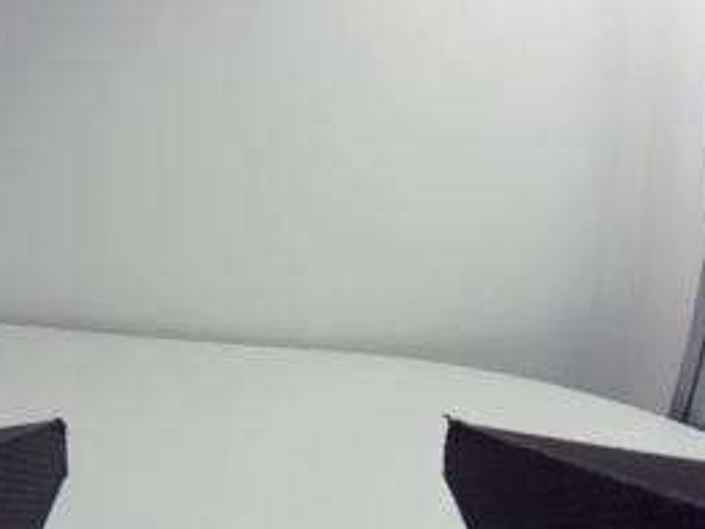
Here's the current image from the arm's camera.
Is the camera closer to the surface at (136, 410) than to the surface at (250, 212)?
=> yes
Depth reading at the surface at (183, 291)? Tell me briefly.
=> 30 inches or so.
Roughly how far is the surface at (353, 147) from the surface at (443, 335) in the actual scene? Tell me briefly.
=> They're about 11 inches apart.
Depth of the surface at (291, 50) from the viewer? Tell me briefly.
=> Approximately 29 inches.
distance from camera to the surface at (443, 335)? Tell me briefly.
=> The camera is 33 inches from the surface at (443, 335).
